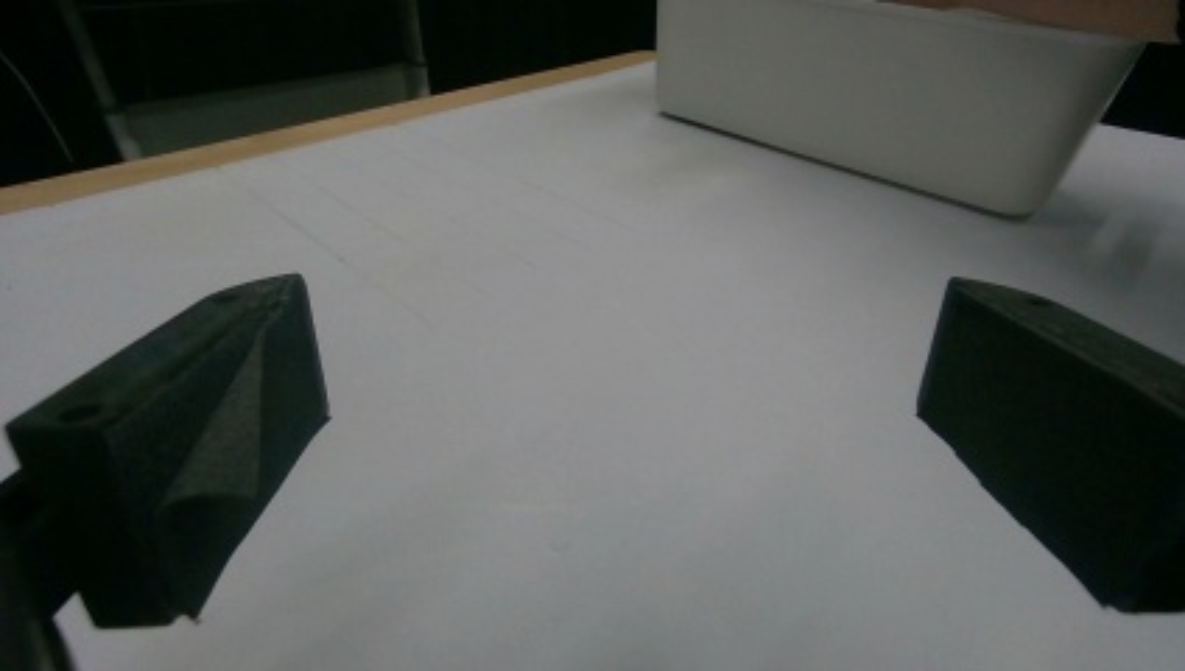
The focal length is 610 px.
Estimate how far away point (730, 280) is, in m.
0.276
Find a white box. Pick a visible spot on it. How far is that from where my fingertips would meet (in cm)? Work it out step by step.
Where the fingertips would meet: at (619, 309), depth ~ 10.8 cm
White box: at (948, 102), depth ~ 32.0 cm
Forward = object depth - fingertip depth = 32.0 - 10.8 = 21.2 cm
Right of the fingertips ~ 18.5 cm
Down from the fingertips ~ -12.0 cm
Straight-line distance = sqrt(forward**2 + right**2 + down**2) = sqrt(21.2**2 + 18.5**2 + (-12.0)**2) = 30.6 cm
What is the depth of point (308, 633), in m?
0.143
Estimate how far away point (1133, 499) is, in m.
0.064
